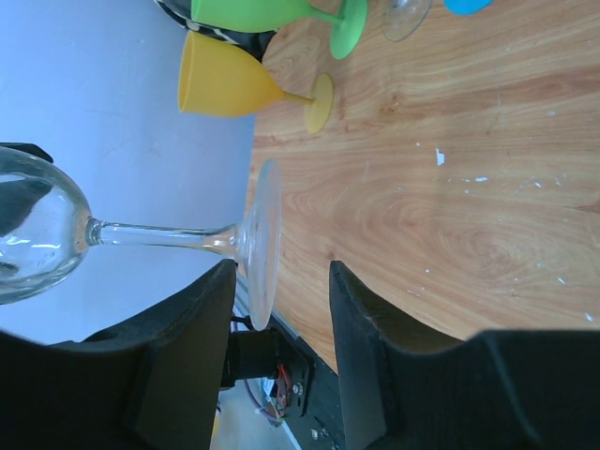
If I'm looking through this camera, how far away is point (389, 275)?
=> 317 mm from the camera.
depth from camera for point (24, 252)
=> Point (24, 252) sits about 142 mm away.
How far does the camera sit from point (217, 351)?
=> Depth: 112 mm.
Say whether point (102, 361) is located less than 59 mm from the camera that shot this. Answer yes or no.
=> Yes.
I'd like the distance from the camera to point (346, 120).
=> Estimated at 399 mm.
